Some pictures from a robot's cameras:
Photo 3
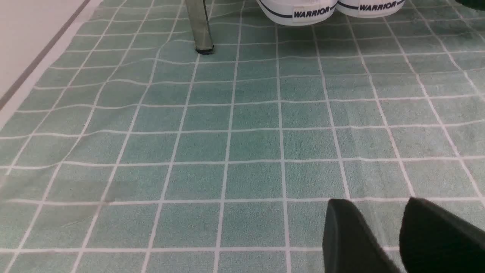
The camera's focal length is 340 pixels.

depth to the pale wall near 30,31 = 456 mm
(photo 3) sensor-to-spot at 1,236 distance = 258 mm
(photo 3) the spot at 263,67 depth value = 394 mm
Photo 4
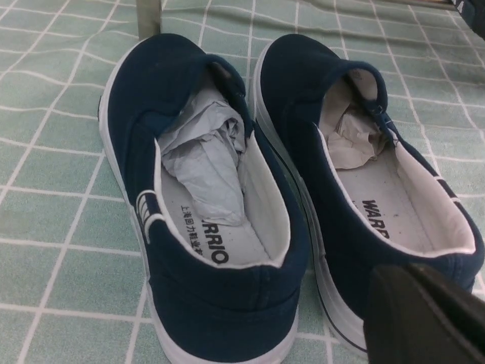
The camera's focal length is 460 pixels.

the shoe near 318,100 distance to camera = 264 mm
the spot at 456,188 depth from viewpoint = 331 mm
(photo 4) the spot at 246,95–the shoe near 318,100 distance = 131 mm
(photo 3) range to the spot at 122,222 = 260 mm
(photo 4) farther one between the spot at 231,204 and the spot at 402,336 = The spot at 231,204
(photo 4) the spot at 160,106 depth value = 251 mm
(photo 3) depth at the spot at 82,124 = 345 mm
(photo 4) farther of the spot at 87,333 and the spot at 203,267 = The spot at 87,333
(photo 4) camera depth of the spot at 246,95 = 386 mm
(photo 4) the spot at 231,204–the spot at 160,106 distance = 67 mm
